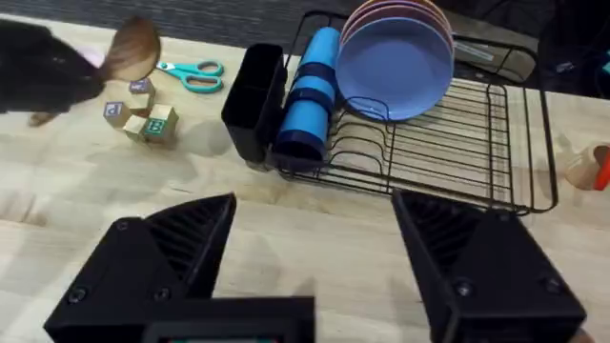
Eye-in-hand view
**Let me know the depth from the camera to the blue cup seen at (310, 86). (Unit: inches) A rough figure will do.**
approximately 21 in

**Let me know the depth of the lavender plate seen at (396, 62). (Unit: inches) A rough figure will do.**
approximately 21 in

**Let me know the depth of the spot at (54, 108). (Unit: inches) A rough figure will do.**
approximately 14 in

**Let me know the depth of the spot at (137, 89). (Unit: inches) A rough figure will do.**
approximately 24 in

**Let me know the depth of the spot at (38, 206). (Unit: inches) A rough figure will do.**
approximately 21 in

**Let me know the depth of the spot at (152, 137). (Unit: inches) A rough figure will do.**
approximately 22 in

